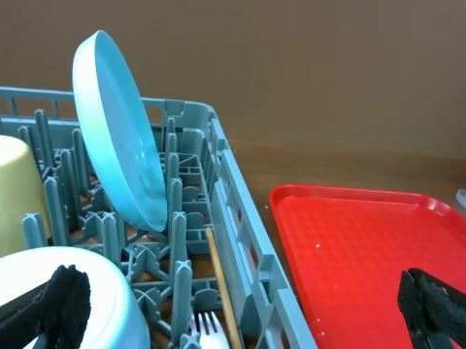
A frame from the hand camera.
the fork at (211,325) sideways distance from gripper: 2.5 cm left
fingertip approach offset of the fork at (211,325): 9.4 cm
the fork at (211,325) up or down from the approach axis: down
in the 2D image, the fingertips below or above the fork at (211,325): above
